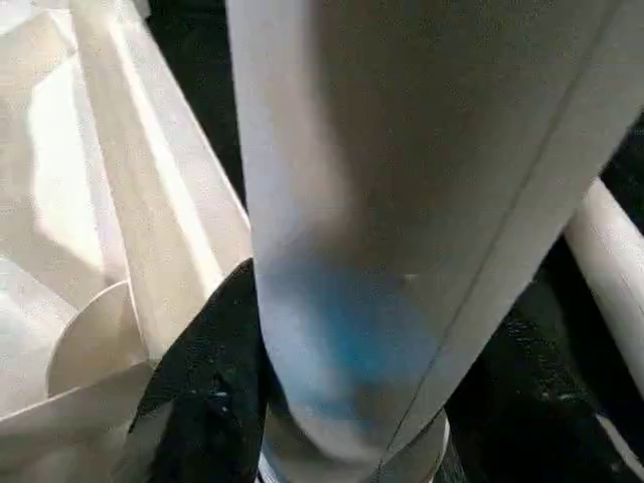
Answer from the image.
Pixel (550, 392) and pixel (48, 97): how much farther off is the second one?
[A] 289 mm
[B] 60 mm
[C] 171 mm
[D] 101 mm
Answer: [A]
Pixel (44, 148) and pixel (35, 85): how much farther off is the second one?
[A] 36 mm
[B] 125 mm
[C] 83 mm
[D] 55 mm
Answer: [D]
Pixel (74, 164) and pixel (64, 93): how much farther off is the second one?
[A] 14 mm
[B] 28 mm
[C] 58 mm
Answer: [C]
